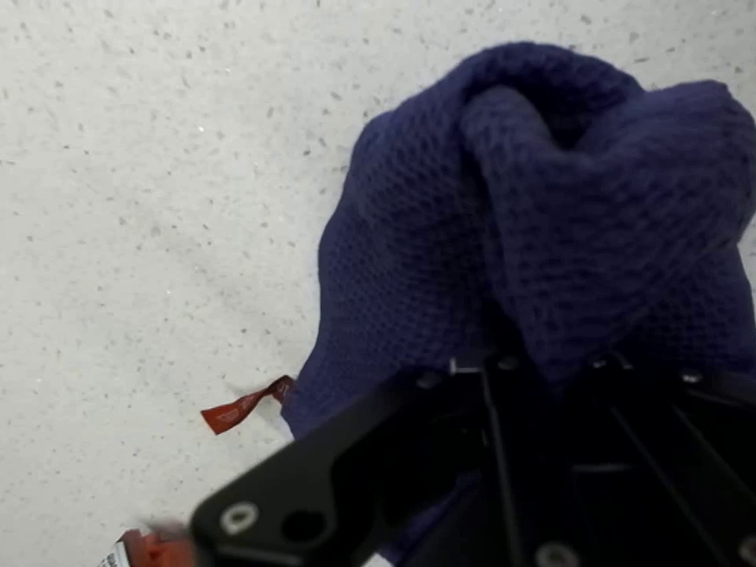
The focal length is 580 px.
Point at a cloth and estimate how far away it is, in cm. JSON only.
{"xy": [551, 198], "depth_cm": 10.8}
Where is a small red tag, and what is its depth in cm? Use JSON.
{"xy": [229, 414], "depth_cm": 25.0}
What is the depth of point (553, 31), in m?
0.16
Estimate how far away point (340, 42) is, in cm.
17.4
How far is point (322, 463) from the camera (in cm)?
9.6
